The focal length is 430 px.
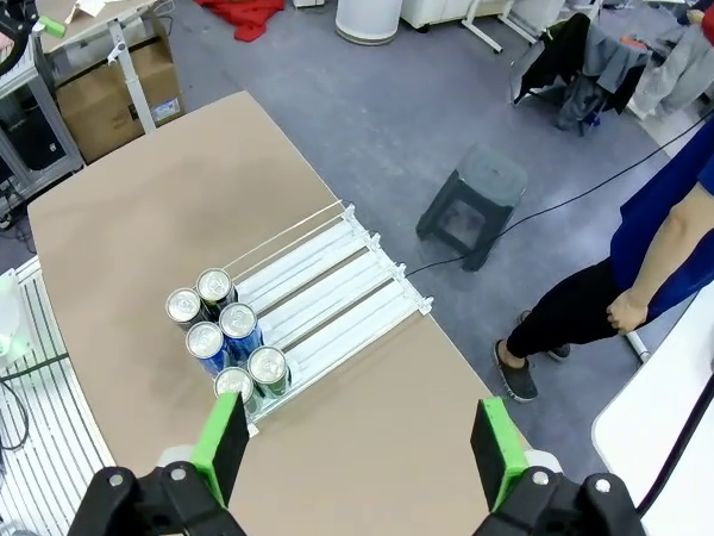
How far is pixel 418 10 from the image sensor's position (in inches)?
91.44

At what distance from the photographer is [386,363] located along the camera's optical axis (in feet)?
2.314

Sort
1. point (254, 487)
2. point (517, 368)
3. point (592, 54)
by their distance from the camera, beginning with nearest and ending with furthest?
point (254, 487)
point (517, 368)
point (592, 54)

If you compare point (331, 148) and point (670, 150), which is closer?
point (331, 148)

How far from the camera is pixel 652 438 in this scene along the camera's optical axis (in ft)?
2.261

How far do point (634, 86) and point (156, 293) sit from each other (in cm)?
235.6

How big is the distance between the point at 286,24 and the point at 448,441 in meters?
2.658

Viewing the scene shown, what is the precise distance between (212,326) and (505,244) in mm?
1636

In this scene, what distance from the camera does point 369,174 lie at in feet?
6.536

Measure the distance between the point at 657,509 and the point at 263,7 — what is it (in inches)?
122.50

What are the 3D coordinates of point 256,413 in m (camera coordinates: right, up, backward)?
(-0.158, -0.227, -0.633)

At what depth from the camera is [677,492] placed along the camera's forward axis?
63.8cm

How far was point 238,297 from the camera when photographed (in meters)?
0.724

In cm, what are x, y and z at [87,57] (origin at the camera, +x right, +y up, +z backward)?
(-136.0, 108.7, -169.1)

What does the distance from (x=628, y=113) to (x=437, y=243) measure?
2061 mm

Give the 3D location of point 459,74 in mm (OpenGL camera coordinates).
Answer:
(630, 1191, -2405)

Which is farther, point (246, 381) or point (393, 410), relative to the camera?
point (393, 410)

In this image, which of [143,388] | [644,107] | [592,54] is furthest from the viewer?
[644,107]

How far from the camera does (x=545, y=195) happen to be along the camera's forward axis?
2.075m

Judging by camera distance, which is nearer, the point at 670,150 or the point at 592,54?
the point at 592,54

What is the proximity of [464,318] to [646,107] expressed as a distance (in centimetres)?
226.0

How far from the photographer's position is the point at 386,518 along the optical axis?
59.2 centimetres

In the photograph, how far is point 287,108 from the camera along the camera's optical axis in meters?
2.103
